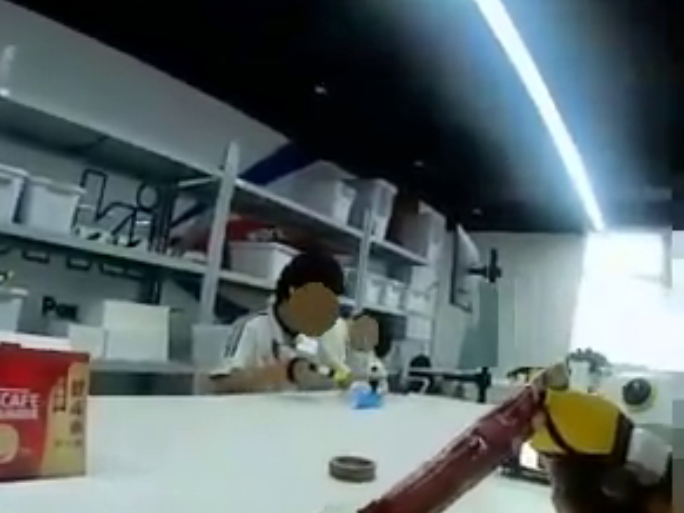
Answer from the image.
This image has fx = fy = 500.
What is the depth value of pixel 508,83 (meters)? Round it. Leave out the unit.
3.09

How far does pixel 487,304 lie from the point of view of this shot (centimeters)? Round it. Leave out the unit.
241

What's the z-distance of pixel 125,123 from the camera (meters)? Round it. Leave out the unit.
2.95

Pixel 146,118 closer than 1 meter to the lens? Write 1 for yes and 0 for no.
0

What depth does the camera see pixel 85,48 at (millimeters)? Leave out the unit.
2640

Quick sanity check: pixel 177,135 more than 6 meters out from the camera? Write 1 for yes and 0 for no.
0

